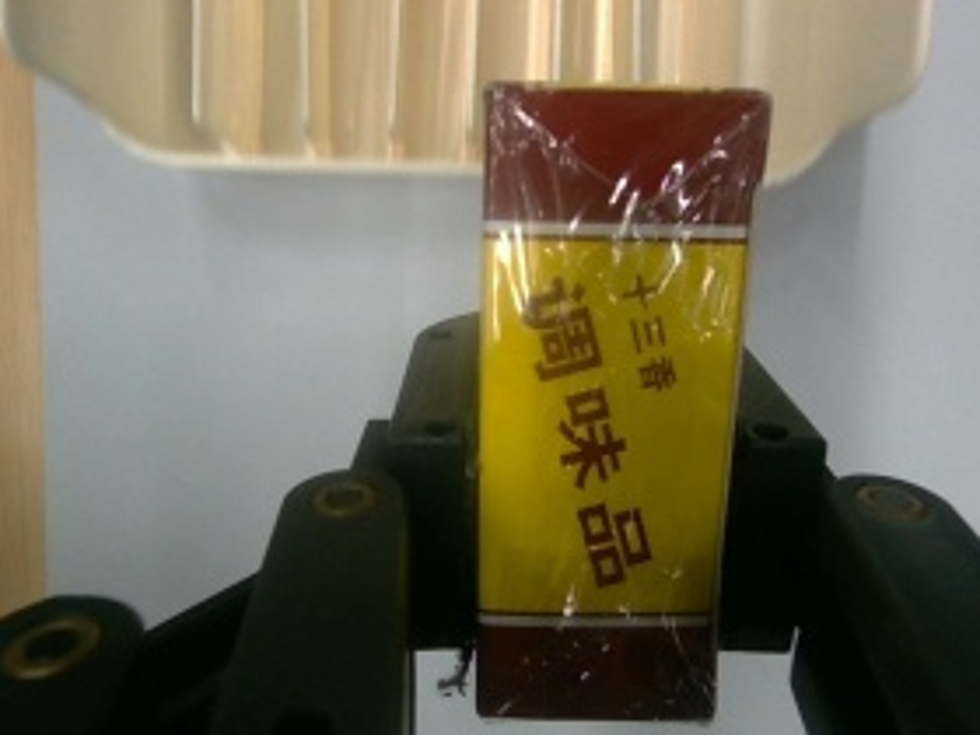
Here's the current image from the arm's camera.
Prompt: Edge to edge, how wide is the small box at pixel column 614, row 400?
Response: about 2.6 cm

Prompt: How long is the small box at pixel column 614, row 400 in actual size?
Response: about 6.5 cm

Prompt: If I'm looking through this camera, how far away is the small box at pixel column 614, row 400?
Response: about 7.6 cm

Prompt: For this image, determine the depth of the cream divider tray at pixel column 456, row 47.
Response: about 27.7 cm

